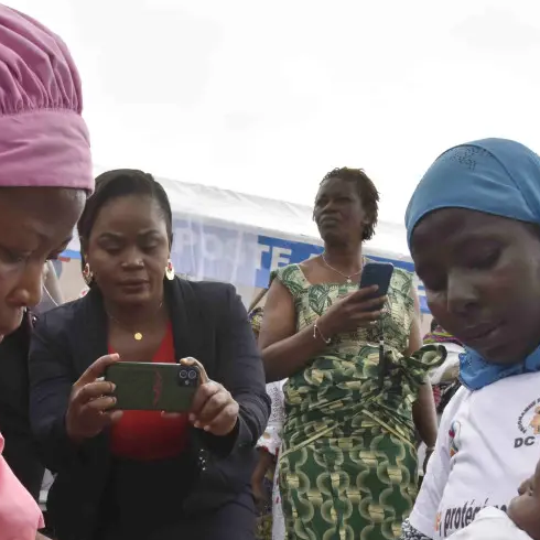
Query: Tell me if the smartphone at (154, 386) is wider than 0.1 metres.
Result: no
